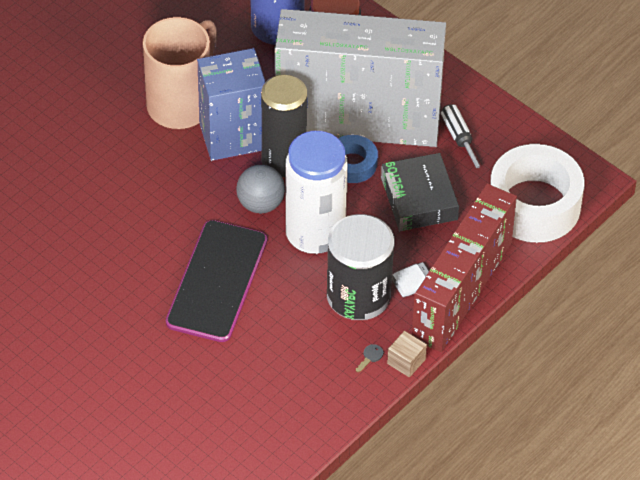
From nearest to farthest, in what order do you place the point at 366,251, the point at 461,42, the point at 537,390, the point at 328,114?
the point at 366,251 → the point at 328,114 → the point at 537,390 → the point at 461,42

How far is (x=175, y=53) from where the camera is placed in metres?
3.412

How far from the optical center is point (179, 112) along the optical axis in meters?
3.384

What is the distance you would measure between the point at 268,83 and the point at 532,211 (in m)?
0.339

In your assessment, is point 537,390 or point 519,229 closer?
point 519,229

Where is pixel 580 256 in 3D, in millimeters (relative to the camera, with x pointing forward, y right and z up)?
(4472, 411, -26)

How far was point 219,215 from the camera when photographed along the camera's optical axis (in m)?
3.330

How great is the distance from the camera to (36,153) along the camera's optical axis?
3383mm

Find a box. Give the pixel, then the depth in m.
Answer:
(419, 192), 3.319 m

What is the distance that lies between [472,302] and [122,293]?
15.83 inches

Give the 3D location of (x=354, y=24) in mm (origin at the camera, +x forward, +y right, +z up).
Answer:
(3304, 40, 251)

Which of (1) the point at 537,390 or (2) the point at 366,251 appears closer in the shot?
(2) the point at 366,251

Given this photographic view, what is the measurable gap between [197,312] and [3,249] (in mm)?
246

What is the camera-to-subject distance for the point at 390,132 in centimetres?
338.2

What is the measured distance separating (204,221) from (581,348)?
1187 mm

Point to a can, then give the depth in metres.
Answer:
(359, 267), 3.157 metres

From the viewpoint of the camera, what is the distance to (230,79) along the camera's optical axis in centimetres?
330.1

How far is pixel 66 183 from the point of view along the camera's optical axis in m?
3.356

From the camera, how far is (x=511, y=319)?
4.397 meters
